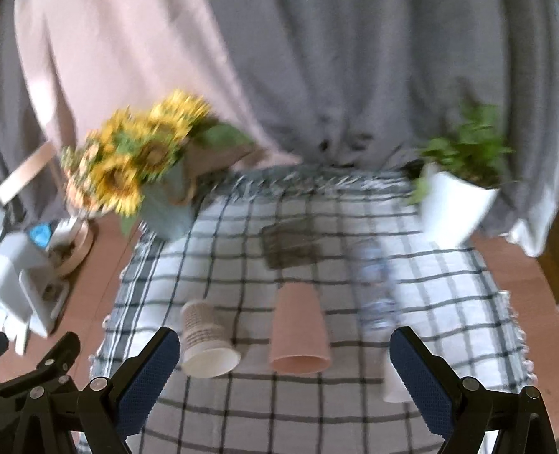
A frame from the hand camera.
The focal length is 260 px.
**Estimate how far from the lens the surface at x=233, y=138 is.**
17.9 inches

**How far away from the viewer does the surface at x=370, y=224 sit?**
18.9 inches

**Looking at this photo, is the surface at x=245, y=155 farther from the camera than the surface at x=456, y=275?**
yes

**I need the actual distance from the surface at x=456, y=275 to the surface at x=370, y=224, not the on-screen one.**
7.6 inches

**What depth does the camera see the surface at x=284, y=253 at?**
17.2 inches

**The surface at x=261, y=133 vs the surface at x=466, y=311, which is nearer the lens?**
the surface at x=466, y=311

